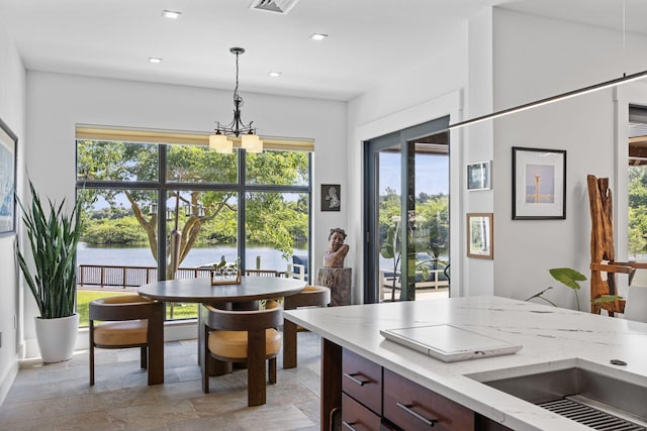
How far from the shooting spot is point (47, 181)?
4.96 m

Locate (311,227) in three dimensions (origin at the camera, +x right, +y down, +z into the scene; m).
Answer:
(-0.13, 0.14, 6.06)

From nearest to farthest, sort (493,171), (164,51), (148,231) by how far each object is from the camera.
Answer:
(493,171), (164,51), (148,231)

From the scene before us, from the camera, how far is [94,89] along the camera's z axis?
5113 mm

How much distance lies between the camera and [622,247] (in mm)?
3947

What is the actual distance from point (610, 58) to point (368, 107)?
2380mm

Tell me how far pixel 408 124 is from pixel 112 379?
3277 mm

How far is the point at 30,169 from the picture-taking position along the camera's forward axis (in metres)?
4.91

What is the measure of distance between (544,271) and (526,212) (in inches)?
17.3

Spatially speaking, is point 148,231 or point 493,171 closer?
point 493,171

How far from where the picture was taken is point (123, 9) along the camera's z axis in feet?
11.4

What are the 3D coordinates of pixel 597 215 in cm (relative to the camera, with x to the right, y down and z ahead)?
(186, 0, 359)

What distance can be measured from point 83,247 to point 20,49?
189cm

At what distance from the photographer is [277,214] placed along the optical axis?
5973 mm

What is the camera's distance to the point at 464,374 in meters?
1.43

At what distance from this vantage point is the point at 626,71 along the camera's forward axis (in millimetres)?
4070

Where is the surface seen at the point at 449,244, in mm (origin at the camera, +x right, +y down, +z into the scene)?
(1013, 236, 4258)

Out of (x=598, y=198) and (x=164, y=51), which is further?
(x=164, y=51)

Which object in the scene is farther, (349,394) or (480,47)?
(480,47)

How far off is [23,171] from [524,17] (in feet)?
14.3

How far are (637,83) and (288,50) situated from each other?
272 cm

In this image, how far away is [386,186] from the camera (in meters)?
5.48

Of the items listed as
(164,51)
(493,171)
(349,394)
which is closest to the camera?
(349,394)
